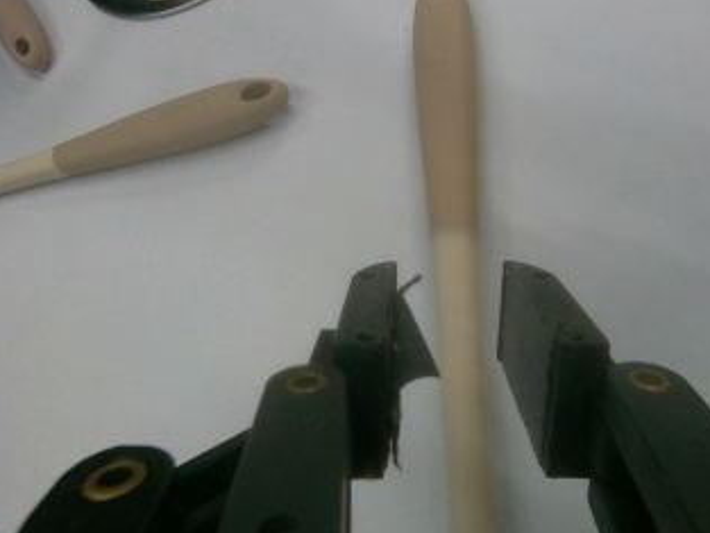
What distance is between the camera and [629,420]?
0.204ft

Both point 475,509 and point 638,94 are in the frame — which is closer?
point 475,509

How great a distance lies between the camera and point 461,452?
0.465 feet

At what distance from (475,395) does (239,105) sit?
0.153 metres

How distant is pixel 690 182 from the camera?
6.12 inches

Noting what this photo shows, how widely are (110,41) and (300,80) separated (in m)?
0.130

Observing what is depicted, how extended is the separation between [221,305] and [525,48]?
0.161 meters

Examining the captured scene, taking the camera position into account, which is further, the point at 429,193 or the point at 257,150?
the point at 257,150

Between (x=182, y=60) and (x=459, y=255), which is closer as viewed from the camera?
(x=459, y=255)

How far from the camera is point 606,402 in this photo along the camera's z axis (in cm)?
7.0

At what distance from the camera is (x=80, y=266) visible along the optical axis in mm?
239

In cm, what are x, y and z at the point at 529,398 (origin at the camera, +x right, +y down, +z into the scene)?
(3.1, 2.3, 8.4)

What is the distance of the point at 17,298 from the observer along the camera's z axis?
24.6cm

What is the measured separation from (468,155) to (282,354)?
0.101m

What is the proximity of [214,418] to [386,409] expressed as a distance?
0.422ft

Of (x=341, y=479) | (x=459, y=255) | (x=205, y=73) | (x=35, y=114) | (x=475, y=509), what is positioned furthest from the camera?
(x=35, y=114)

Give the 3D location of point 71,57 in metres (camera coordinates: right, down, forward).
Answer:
(-0.158, -0.118, 0.294)

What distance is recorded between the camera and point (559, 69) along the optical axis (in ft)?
0.611

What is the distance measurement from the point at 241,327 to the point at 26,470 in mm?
107

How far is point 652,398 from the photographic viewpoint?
65mm

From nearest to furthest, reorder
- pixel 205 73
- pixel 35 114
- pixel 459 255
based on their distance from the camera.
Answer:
pixel 459 255 → pixel 205 73 → pixel 35 114

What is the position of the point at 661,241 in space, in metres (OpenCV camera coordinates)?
(0.101, -0.008, 0.153)

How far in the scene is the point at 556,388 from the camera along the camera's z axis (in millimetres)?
74
